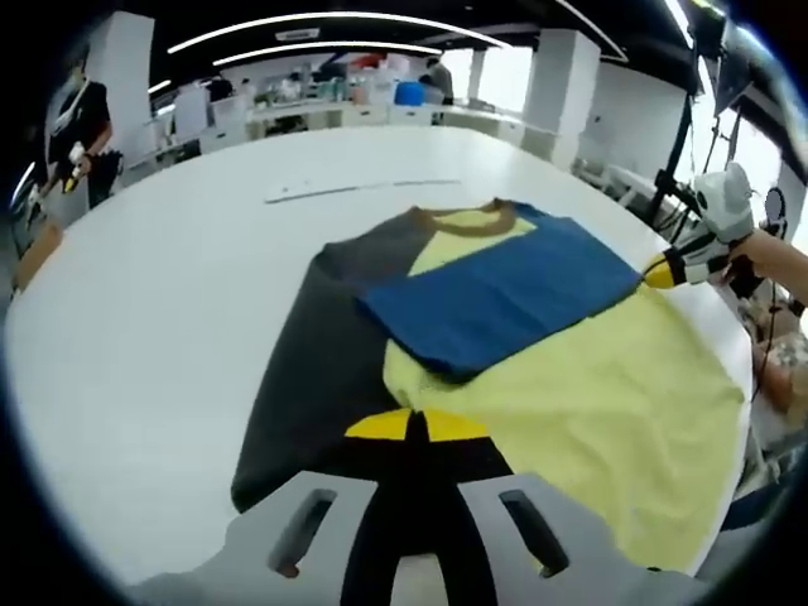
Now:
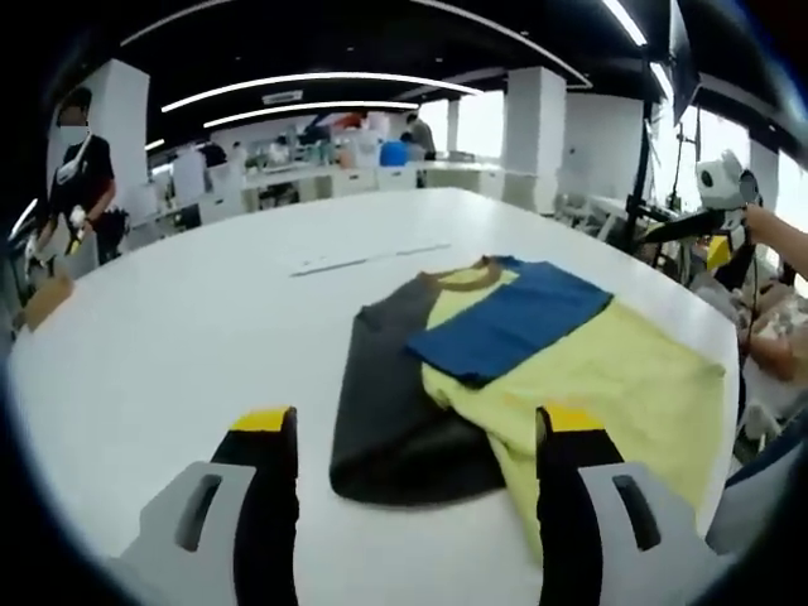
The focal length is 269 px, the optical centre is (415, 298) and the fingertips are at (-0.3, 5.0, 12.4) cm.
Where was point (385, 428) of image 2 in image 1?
[311, 437]
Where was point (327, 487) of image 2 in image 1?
[230, 513]
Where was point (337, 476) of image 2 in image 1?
[240, 498]
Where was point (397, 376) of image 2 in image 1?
[347, 356]
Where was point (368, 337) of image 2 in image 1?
[321, 287]
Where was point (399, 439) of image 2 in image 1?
[328, 455]
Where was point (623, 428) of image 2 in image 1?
[638, 462]
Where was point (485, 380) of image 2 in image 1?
[464, 370]
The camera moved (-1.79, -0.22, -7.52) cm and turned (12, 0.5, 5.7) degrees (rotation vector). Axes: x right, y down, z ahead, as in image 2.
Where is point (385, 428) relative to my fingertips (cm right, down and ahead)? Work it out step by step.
Match in image 1: (311, 437)
Lens distortion: noticeable, but triangulation still works here
Without the rotation = (311, 437) rotated by (-12, -0.5, -5.7) degrees = (312, 531)
Parallax in y = 531 − 428 = 103 px
Pixels from centre = 531 − 298 = 233 px
Depth = (focal length × move down − pixels from centre × move ahead) ÷ parallax = (269 × (-0.22) − 233 × (-7.52)) ÷ 103 = (-59.18 − (-1752.16)) ÷ 103 = 1692.98 ÷ 103 = 16.4 cm
Right of the camera ≈ -2.0 cm
Down from the camera ≈ 8.7 cm
From the fingertips = (right, down, depth) − fingertips = (-2.0, 8.7, 16.4) − (-0.3, 5.0, 12.4) = (-1.7, 3.7, 4.0) cm
Between the fingers? no
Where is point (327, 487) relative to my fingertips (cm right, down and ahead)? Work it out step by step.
Match in image 1: (230, 513)
Lens distortion: too large to triangulate
Depth ≈ 13.5 cm
Right of the camera ≈ -5.7 cm
Down from the camera ≈ 12.3 cm
From the fingertips = (right, down, depth) − fingertips = (-5.7, 12.3, 13.5) − (-0.3, 5.0, 12.4) = (-5.4, 7.3, 1.1) cm
Between the fingers? no
